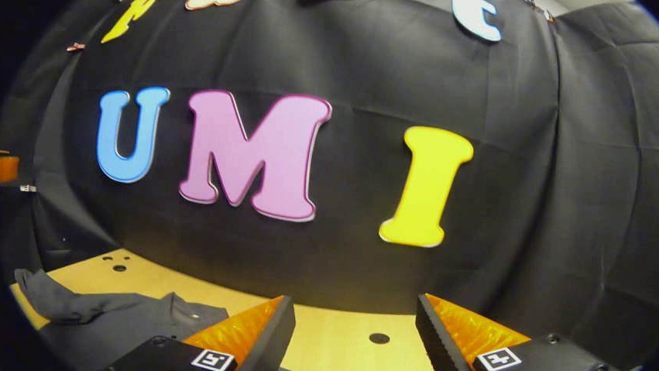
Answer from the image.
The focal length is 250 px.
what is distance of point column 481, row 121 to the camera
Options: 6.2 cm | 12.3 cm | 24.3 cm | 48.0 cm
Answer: 48.0 cm
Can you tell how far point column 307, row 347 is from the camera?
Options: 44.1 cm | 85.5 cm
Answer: 44.1 cm
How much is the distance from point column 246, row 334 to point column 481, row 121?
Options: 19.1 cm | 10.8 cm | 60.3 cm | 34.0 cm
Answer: 60.3 cm
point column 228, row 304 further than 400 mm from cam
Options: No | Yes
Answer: Yes
